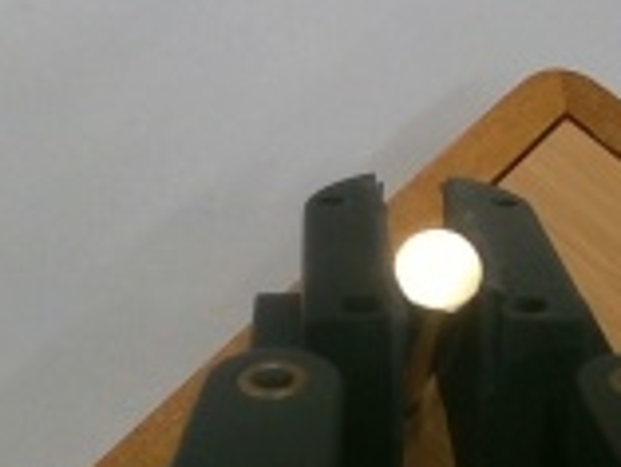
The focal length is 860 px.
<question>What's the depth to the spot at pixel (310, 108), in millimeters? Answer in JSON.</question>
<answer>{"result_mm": 155}</answer>
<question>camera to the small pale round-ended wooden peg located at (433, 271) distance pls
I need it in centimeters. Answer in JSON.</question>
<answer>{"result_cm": 9.3}</answer>
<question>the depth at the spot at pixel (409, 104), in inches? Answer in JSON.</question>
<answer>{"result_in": 6.2}</answer>
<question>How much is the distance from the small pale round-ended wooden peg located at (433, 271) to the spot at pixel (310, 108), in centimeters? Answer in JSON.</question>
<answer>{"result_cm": 6.9}</answer>
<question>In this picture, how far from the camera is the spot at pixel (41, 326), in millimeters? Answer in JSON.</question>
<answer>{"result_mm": 133}</answer>
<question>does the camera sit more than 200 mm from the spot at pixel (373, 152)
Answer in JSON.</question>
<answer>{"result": false}</answer>
